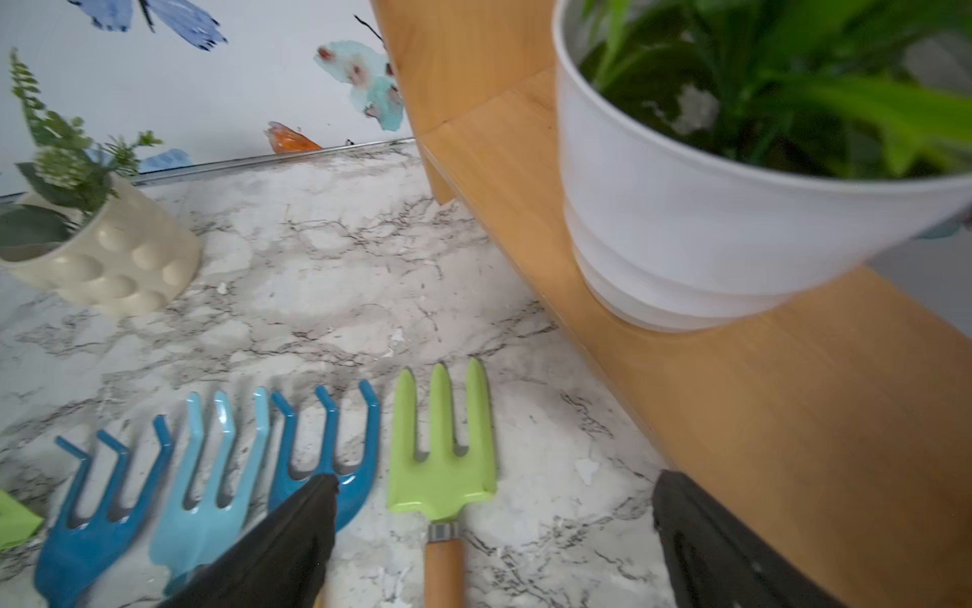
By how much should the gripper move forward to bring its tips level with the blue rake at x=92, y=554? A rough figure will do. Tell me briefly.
About 0.07 m.
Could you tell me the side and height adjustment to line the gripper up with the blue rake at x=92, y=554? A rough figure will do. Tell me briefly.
Roughly 0.26 m left and 0.15 m down.
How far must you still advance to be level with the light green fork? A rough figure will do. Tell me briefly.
Around 0.08 m to go.
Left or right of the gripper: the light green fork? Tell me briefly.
Left, as far as I can tell.
